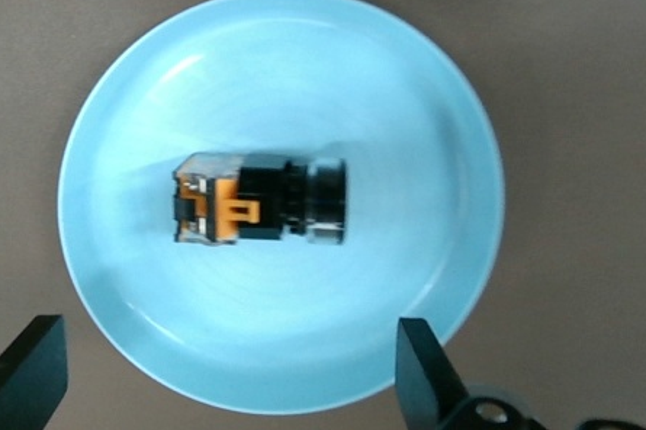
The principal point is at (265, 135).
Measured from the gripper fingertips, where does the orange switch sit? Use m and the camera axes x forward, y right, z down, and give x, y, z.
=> (0.047, 0.008, -0.038)
